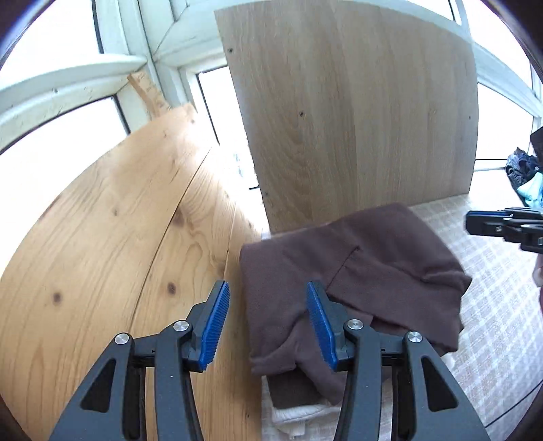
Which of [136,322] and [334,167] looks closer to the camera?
[136,322]

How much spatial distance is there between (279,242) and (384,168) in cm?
21.6

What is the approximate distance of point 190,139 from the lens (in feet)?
0.786

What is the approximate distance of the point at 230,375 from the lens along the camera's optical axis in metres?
0.164

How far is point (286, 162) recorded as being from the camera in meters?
0.285

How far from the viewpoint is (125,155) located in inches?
5.21

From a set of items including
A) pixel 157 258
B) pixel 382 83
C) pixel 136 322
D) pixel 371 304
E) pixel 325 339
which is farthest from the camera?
pixel 382 83

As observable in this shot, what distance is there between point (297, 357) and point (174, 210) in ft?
0.559

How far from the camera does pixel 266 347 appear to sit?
0.164m

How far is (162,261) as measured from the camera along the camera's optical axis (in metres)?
0.145

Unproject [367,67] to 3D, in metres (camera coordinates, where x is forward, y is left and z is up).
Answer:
(0.199, -0.137, 0.226)

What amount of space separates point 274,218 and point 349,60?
0.894 ft

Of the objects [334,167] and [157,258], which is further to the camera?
[334,167]

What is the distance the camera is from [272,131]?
0.257 meters

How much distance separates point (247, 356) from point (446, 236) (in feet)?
1.246

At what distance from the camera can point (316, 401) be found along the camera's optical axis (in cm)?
14.7

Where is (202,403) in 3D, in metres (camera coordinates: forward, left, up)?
(0.117, 0.052, -0.138)

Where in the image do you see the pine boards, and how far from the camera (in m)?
(111,244), 0.106 m
